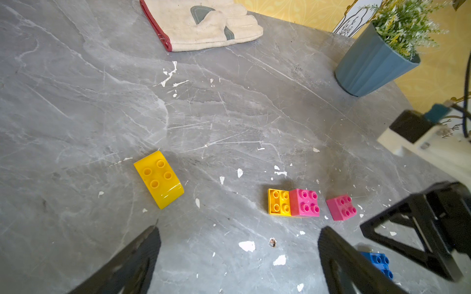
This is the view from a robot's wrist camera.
Q1. Is the yellow oblong studded plastic brick near (x=162, y=183) lost if only the right half of the frame is kept?
A1. yes

Q2. A caption banner slides in from one edge of the photo. From which edge, bottom or top, must it come to cover the pink brick near (x=303, y=198) before the blue brick near (x=378, y=259)?
A2. top

Q3. To separate the yellow oblong studded plastic brick near (x=162, y=183) from the gripper, is it good advice to move the yellow oblong studded plastic brick near (x=162, y=183) toward the camera image's left?
A3. yes

Q4. If you rotated this photo by 180 degrees, would the pink brick near (x=303, y=198) be the higher of the two, compared with the blue brick near (x=378, y=259)?
A4. no

